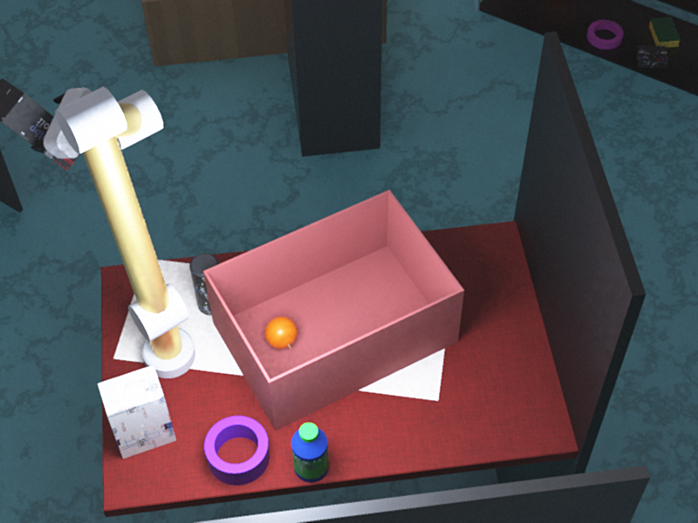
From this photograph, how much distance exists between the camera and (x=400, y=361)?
2.120 m

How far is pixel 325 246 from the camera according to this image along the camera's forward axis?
2.198 meters

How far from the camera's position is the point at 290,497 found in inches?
112.62

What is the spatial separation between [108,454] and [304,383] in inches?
14.69

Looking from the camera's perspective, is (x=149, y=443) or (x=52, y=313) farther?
(x=52, y=313)

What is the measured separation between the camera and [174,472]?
6.657 feet

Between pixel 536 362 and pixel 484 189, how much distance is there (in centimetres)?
133.4

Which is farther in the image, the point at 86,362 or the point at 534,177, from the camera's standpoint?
the point at 86,362

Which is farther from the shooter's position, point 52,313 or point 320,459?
point 52,313

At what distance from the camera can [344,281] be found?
2260 mm

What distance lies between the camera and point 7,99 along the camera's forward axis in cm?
200.8

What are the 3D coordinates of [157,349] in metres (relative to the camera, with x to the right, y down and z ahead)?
(-0.343, 0.159, 2.099)

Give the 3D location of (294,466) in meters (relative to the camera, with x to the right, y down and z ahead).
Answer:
(-0.093, 0.352, 2.008)

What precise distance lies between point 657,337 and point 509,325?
105.8 centimetres

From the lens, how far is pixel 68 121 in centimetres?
169.6

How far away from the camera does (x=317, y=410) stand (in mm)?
2095

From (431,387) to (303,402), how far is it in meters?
0.242

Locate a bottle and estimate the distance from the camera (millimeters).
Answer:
(310, 453), 1938 millimeters
